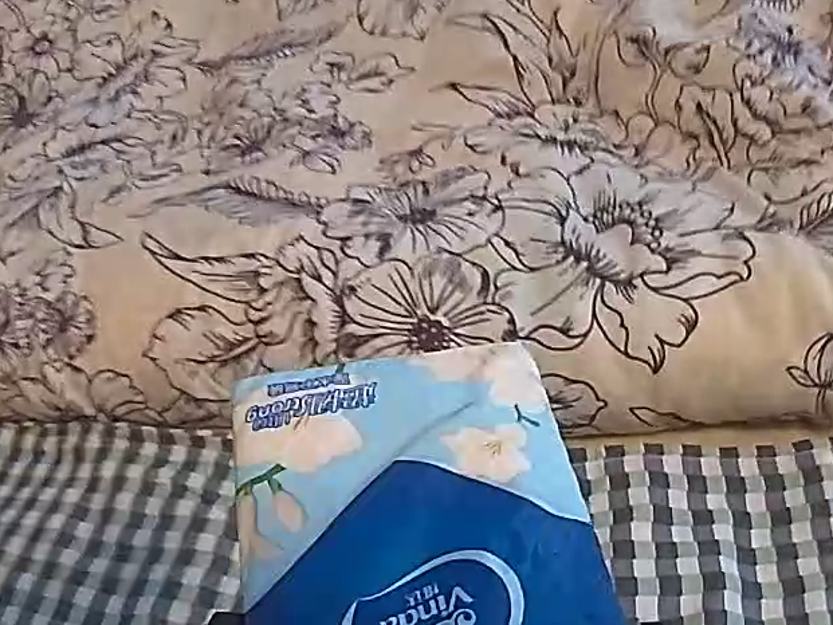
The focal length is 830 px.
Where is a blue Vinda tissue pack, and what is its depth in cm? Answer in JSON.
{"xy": [432, 618], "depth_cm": 10.6}
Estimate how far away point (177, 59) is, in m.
0.630
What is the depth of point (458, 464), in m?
0.122
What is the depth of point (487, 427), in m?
0.127
